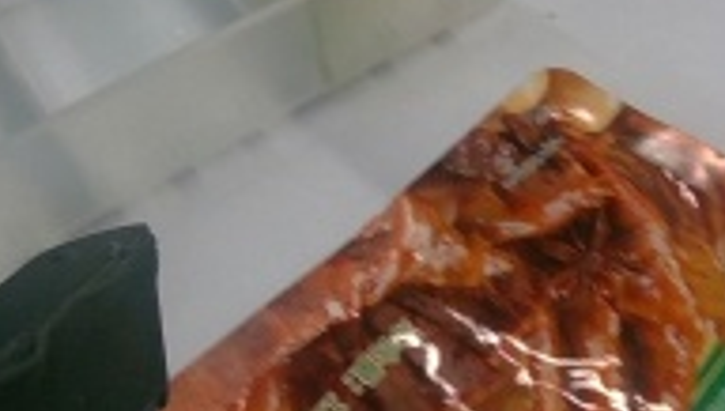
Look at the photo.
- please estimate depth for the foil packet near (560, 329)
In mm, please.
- 199 millimeters
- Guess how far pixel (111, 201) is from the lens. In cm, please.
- 25.5 centimeters
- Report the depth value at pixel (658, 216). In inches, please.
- 8.5 inches
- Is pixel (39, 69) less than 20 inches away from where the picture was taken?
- yes
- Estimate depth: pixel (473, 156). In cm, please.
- 24.4 centimeters
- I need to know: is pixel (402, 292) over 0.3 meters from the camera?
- no
